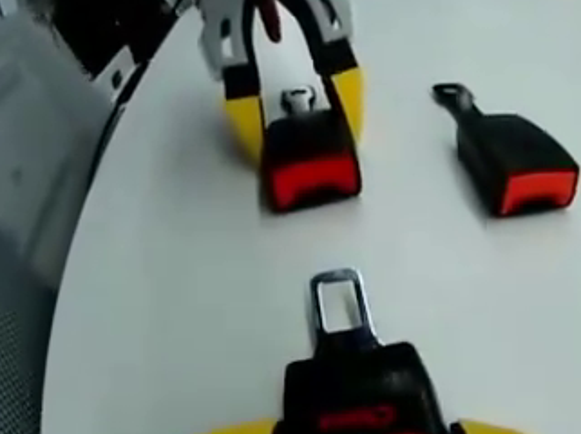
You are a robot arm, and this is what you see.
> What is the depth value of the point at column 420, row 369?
Somewhere near 11.2 centimeters.
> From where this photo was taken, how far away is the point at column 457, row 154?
Somewhere near 21.8 centimeters.
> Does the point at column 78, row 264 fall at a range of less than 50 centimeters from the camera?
yes
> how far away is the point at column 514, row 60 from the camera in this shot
The depth is 31.9 centimeters.
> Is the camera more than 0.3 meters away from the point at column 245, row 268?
no
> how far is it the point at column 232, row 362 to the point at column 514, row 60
Looks like 37.5 centimeters.
